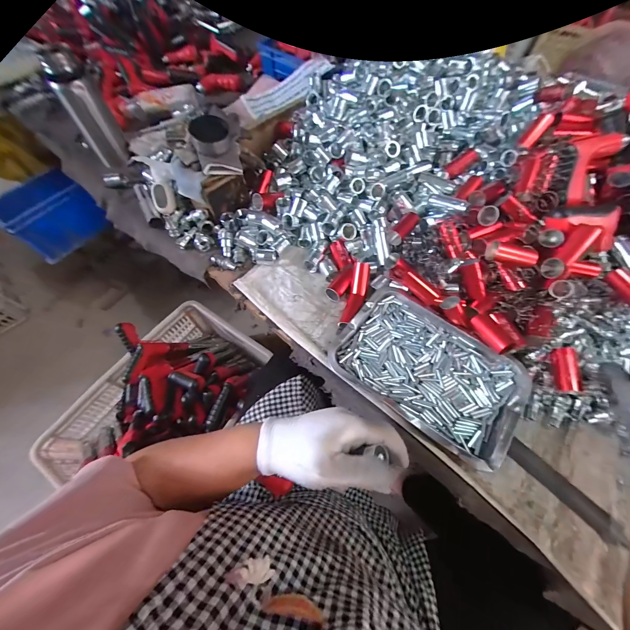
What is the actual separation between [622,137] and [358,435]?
2.060ft

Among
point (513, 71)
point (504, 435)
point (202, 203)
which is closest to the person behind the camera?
point (504, 435)

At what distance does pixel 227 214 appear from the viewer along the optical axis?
1.779ft

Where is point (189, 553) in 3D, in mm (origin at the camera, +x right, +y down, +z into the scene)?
(-91, 172, 200)

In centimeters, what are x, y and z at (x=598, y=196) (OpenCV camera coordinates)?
(49.8, -20.8, 48.5)

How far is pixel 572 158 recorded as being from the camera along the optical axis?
0.455 metres

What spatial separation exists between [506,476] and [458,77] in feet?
2.469

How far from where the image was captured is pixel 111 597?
6.12 inches

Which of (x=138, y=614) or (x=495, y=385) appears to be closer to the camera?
(x=138, y=614)

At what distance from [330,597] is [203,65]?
1271 millimetres

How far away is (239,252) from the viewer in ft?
1.747

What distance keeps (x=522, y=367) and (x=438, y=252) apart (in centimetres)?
22.0

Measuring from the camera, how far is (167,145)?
65.5 centimetres

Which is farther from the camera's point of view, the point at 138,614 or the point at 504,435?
the point at 504,435

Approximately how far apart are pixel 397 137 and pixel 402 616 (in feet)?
2.347

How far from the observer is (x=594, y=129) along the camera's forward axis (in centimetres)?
49.8

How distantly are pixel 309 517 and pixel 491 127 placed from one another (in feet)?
2.439

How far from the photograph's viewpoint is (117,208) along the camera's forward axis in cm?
62.4

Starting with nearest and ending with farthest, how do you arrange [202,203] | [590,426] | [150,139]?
[590,426] → [202,203] → [150,139]

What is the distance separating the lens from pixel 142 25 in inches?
33.70

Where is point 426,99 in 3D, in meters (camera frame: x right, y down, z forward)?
(0.235, -0.452, 0.580)

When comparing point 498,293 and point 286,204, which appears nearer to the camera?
point 498,293

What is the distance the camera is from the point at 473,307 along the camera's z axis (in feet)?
1.497
